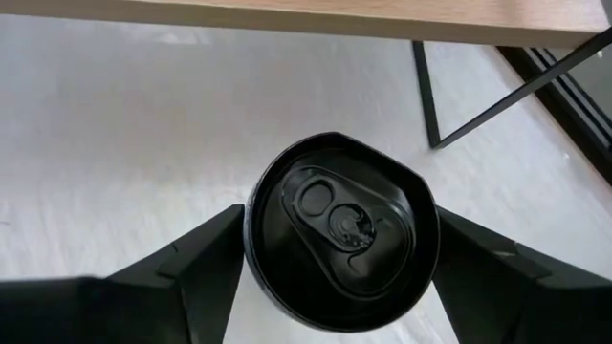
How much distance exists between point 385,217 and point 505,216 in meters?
0.232

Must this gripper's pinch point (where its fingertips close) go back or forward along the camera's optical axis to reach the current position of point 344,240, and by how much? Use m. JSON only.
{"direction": "back", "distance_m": 0.025}

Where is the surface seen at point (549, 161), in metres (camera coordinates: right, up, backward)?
(0.225, 0.009, -0.285)

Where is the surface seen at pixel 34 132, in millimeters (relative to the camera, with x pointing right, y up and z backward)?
(-208, 30, -236)

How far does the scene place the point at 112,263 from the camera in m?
0.217

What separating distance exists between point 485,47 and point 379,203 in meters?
0.307

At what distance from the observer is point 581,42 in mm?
138

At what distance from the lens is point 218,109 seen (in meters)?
0.259

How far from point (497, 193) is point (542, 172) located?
0.053 metres

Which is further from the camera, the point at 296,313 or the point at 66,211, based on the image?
the point at 66,211

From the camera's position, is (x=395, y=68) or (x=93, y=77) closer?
(x=93, y=77)

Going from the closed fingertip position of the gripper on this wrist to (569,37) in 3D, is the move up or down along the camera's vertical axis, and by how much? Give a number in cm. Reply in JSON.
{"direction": "up", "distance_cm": 7.7}

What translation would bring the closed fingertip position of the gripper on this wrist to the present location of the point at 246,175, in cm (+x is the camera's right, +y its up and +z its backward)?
(-5.8, 1.6, -13.8)

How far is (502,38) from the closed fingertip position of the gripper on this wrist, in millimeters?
110

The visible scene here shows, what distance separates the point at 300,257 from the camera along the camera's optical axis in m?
0.084

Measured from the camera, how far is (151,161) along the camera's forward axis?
24.1cm

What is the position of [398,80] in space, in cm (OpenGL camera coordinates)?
(8.6, 8.5, -28.9)

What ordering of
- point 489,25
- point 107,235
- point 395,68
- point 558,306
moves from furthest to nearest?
point 395,68, point 107,235, point 489,25, point 558,306

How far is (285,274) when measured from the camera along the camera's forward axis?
83mm

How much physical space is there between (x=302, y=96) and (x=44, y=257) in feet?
0.739

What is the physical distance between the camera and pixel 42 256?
8.38 inches

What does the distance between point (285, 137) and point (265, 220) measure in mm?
179

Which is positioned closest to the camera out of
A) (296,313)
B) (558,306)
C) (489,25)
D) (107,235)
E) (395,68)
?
(558,306)

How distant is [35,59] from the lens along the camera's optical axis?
0.252 meters

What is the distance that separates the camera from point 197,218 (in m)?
0.233

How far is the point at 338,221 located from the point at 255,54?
23.3 centimetres

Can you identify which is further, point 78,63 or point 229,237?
point 78,63
